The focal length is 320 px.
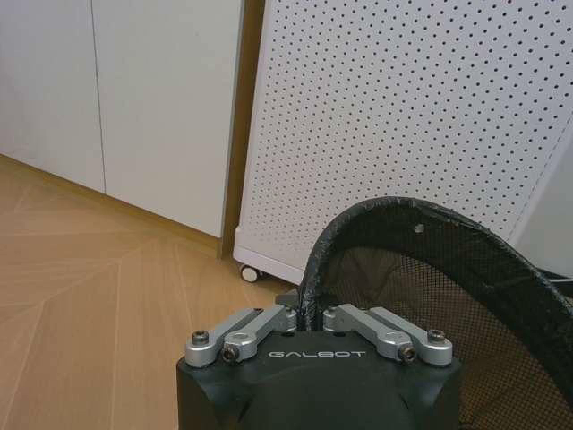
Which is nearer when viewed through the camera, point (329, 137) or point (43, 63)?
point (329, 137)

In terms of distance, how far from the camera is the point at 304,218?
635 mm

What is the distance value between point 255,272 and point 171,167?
0.32m

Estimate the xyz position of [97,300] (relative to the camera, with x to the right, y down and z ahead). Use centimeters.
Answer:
(-33.3, 15.3, 57.0)

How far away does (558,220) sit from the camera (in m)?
0.83

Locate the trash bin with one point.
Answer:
(430,278)

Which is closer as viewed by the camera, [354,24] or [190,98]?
[354,24]

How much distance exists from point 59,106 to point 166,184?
350 millimetres

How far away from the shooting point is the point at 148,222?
2.654 ft

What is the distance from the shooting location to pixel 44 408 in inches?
16.05

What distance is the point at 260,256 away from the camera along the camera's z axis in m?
0.68

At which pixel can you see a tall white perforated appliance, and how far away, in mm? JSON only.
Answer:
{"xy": [403, 108], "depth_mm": 498}

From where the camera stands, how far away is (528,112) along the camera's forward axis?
1.441 ft

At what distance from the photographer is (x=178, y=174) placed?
737 millimetres

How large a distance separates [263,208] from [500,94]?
0.44 m

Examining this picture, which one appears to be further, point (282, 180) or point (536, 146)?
point (282, 180)

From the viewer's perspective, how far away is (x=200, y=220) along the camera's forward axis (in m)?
0.74

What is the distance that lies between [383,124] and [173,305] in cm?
49.9

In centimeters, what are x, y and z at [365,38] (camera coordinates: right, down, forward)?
(13.4, -27.5, 47.9)
